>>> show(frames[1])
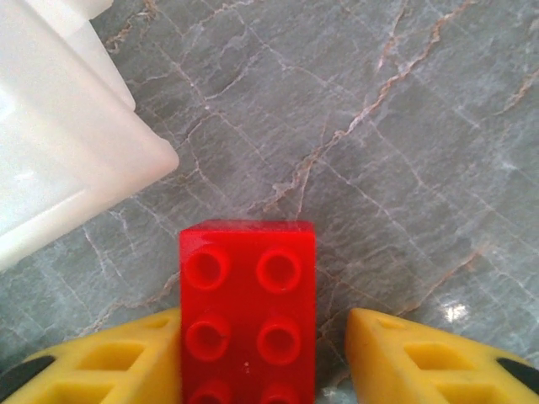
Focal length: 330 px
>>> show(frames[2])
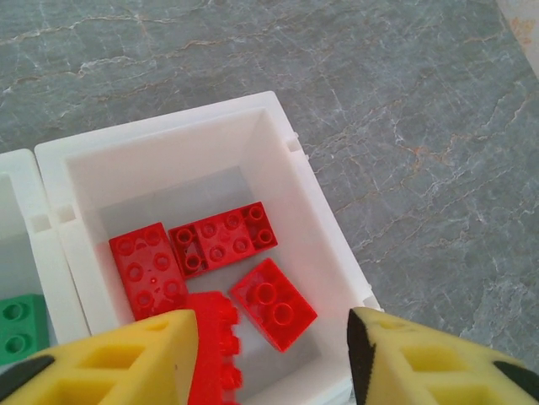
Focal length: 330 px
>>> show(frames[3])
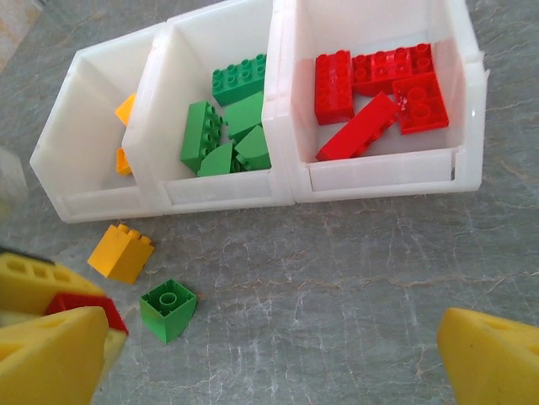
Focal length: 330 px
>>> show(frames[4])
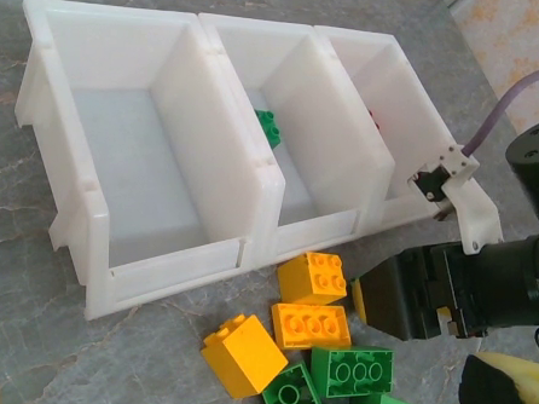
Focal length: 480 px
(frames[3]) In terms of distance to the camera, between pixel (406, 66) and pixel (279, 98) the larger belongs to pixel (406, 66).
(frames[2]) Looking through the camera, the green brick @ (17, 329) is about 6.6in away.
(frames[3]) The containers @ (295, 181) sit 9.1in from the camera.
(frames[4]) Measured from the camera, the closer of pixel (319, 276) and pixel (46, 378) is pixel (46, 378).
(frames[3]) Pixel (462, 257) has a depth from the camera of 8.4in.
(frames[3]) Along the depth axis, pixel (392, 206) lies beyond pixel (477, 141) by 2.2in.
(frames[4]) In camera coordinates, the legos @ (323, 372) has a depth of 12.8in.
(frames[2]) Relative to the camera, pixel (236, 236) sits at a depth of 8.3in.
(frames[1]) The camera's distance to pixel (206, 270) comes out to 2.8in.
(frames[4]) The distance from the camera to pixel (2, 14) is 13.1in.
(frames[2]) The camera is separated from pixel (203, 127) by 6.7in.
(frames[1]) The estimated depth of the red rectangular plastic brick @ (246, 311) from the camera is 2.8in.
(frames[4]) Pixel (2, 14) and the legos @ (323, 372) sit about 13.6in from each other.
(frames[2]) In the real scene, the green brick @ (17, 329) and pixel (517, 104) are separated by 18.8in, point to point.
